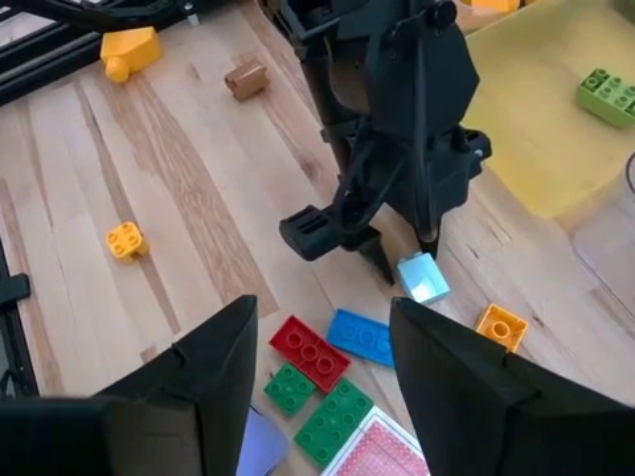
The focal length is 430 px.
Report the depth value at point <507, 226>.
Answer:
around 16.4 inches
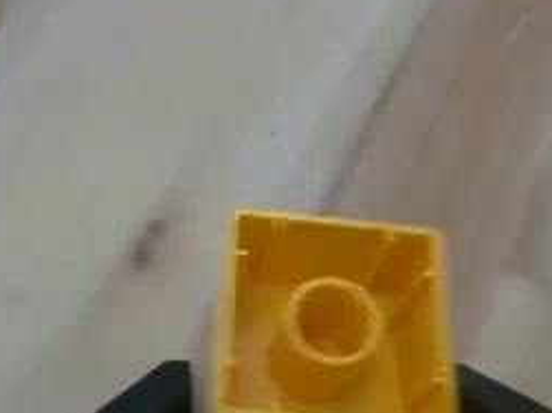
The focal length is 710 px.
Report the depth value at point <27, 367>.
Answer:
around 4.3 inches
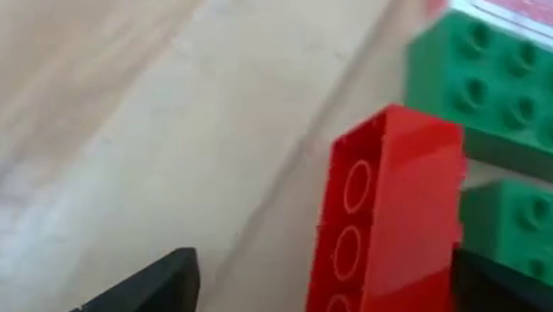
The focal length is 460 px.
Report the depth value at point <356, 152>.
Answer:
around 4.4 inches
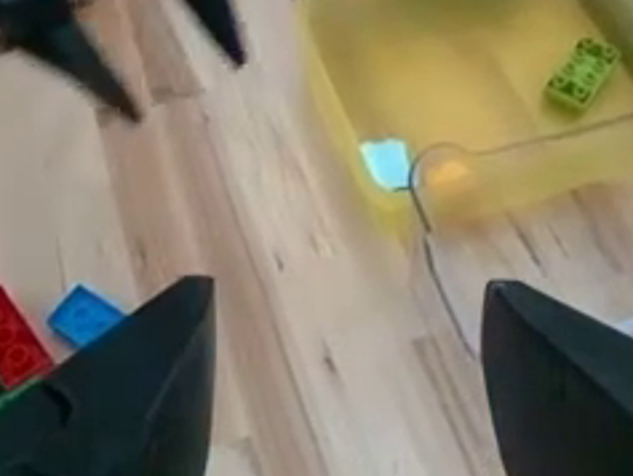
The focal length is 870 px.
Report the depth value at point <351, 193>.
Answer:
around 24.0 inches
